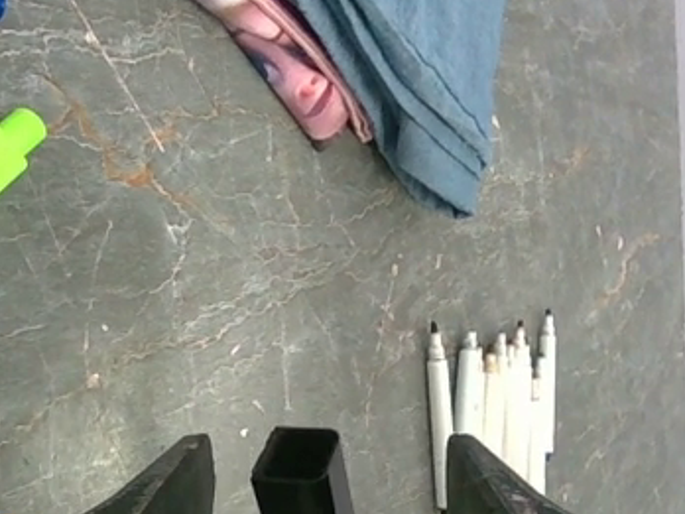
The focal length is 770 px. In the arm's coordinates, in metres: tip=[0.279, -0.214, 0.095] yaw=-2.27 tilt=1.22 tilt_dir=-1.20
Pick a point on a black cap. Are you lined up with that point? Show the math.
Black cap: pixel (298, 471)
Where the gripper would land if lowered straight down: (70, 444)
Error right in the image ≈ -0.027 m, ignoring height (the point only appears right of the landing spot because of the viewpoint)
Error up in the image ≈ -0.002 m
Image right, in the arm's axes = (cos(yaw), sin(yaw)) = (cos(-2.27), sin(-2.27)) = (-0.644, -0.765)
Image up, in the arm's axes = (-sin(yaw), cos(yaw)) = (0.765, -0.644)
Move = error right × image right + error up × image up = -0.027 × (-0.644, -0.765) + (-0.002) × (0.765, -0.644) = (0.016, 0.022) m
Target = tip + move = (0.279, -0.214) + (0.016, 0.022) = (0.295, -0.192) m
Length of the move = √(0.016² + 0.022²) = 0.027 m
Lined up (within 0.02 m)? 0.027 ≥ 0.02, so no
